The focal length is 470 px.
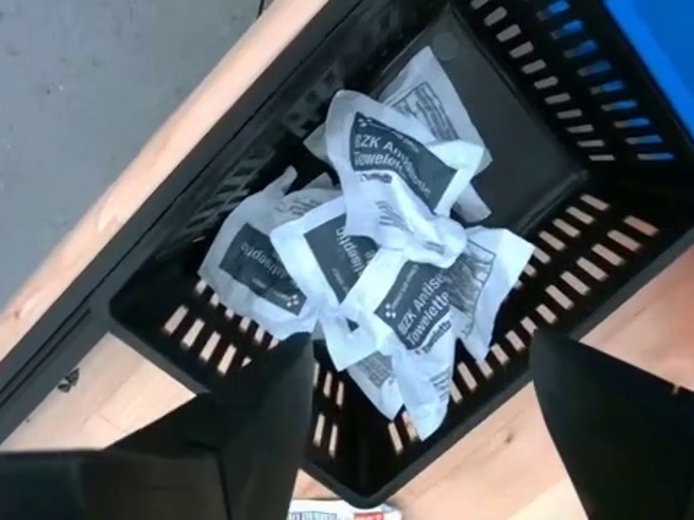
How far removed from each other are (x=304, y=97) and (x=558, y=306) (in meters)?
0.102

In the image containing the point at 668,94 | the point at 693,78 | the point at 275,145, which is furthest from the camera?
the point at 693,78

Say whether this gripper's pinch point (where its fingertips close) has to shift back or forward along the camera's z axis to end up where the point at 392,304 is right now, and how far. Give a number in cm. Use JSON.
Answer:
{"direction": "forward", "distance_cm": 4.0}

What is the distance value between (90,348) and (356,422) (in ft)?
0.338

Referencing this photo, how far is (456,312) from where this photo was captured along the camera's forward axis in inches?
5.95

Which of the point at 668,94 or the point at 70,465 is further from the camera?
the point at 668,94

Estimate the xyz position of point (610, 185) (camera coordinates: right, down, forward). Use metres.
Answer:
(0.094, -0.027, 0.161)

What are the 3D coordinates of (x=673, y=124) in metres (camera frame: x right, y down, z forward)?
(0.088, -0.037, 0.121)

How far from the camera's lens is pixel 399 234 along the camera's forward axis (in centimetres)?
14.6

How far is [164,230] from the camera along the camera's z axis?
0.126 meters

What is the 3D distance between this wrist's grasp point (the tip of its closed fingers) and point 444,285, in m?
0.046

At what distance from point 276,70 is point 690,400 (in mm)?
113

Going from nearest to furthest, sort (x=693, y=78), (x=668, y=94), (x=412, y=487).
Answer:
(x=668, y=94), (x=693, y=78), (x=412, y=487)

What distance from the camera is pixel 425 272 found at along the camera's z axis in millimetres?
150

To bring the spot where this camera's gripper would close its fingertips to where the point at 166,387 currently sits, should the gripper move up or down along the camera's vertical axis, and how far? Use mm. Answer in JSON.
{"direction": "down", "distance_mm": 33}

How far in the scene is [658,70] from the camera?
11.3 cm

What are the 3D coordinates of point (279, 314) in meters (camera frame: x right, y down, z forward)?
(-0.022, 0.018, 0.157)

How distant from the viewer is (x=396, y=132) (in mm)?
153

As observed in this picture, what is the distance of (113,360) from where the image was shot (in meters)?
0.195

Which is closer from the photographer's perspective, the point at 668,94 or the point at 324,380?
the point at 668,94

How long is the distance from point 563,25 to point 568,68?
0.053ft

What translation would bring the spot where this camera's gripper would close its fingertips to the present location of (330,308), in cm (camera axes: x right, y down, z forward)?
(-2.2, -0.5, 4.1)

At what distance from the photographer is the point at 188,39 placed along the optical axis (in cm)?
61.1

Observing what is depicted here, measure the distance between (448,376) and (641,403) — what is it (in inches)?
3.42

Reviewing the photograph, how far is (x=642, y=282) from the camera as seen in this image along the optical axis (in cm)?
13.5

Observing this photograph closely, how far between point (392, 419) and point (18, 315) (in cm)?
14.6

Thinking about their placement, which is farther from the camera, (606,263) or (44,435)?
(44,435)
